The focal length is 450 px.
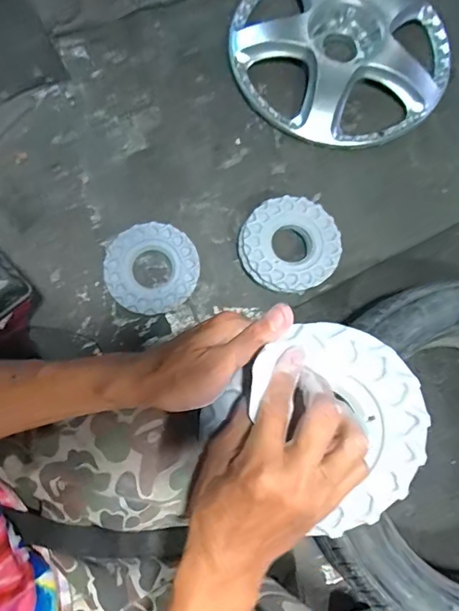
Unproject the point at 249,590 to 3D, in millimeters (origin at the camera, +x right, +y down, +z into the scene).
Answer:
(13, 187, 287)

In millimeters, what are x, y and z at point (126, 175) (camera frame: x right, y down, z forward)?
(-195, -241, 862)

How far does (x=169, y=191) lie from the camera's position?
854mm

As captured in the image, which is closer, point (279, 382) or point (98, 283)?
point (279, 382)

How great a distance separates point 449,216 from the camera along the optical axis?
2.923 feet

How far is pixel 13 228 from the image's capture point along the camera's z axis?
33.20 inches

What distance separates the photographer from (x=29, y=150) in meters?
0.869

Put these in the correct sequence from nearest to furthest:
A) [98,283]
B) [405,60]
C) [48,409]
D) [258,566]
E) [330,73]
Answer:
1. [258,566]
2. [48,409]
3. [98,283]
4. [330,73]
5. [405,60]

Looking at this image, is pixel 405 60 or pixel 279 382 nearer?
pixel 279 382

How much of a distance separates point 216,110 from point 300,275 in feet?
1.266

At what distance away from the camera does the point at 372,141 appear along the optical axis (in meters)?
0.912

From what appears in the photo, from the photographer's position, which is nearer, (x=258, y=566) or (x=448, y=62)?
(x=258, y=566)

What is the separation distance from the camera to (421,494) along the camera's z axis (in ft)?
2.388

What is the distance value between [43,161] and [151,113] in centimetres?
22.8

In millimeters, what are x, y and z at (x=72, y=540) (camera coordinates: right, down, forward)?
(-133, 200, 366)

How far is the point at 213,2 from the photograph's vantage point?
993mm

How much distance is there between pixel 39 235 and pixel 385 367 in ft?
2.345

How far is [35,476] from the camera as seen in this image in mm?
331

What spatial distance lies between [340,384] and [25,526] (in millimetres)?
277

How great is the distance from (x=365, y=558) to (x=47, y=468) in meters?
0.425

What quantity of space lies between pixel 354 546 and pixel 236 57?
0.881m

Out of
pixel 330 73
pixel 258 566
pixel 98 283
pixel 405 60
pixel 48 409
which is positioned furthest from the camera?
pixel 405 60

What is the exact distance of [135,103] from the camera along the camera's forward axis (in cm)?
91.5
